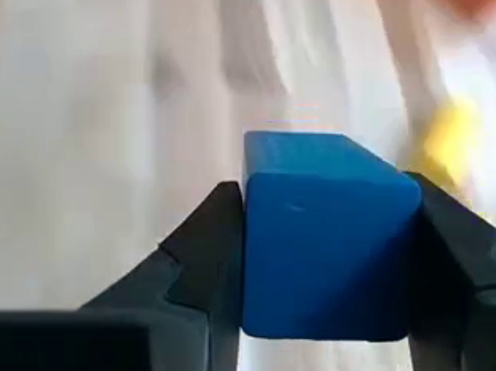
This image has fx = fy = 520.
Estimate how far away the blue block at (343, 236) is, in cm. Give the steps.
True size ≈ 2.6 cm
Opposite edges: (247, 235), (411, 237)
Apparent size = √((411 - 247)² + (237 - 235)²) = 164 px
Distance from the camera = focal length × true size / apparent size = 520 × 2.6 / 164 = 8.2 cm
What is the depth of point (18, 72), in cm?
26.6
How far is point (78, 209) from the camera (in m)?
0.24
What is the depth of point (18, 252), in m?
0.22
